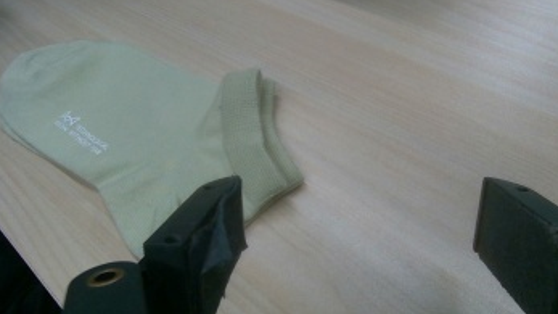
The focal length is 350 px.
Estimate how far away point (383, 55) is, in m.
0.20
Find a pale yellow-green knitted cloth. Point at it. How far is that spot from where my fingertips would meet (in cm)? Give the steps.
Where the fingertips would meet: pixel (355, 194), depth ≈ 11.2 cm
Pale yellow-green knitted cloth: pixel (148, 131), depth ≈ 18.8 cm
Forward = object depth - fingertip depth = 18.8 - 11.2 = 7.6 cm
Right of the fingertips ≈ -10.5 cm
Down from the fingertips ≈ -2.9 cm
Total distance = √(forward² + right² + down²) = √(7.6² + (-10.5)² + (-2.9)²) = 13.3 cm
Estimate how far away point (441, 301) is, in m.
0.12
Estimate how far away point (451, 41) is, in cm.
19.6
